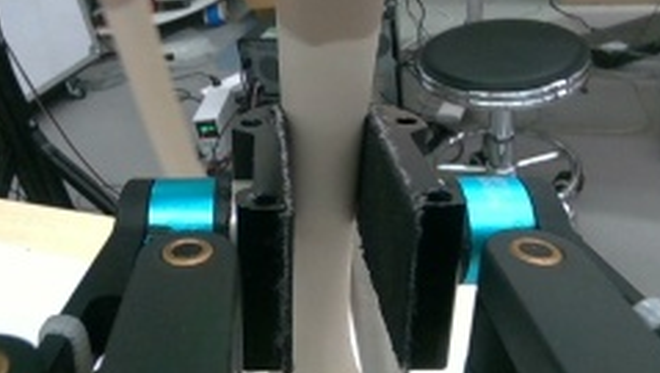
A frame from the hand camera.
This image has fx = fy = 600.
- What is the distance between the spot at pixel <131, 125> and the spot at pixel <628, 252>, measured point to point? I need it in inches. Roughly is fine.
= 62
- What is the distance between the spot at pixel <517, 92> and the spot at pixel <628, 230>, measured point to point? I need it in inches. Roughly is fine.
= 19
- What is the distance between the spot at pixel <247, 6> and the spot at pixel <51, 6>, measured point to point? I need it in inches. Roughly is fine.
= 38
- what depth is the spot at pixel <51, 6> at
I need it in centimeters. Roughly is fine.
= 221
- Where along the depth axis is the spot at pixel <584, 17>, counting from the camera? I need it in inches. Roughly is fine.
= 84
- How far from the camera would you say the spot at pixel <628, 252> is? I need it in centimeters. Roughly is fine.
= 131
